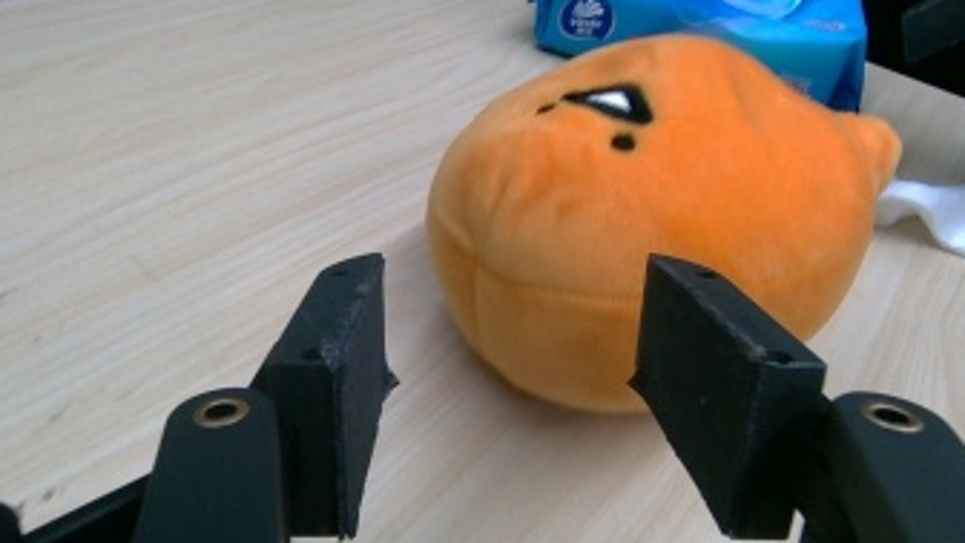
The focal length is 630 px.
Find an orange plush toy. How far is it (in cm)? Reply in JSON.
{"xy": [656, 150], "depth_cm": 16.5}
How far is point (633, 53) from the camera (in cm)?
18.9
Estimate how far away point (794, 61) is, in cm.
36.2
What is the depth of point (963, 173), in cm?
37.7
